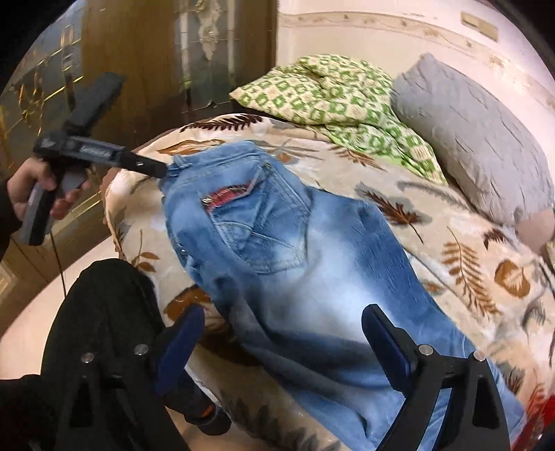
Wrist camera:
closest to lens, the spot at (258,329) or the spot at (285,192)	The spot at (258,329).
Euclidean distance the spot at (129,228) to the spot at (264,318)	10.6 inches.
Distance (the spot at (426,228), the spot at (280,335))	12.0 inches.
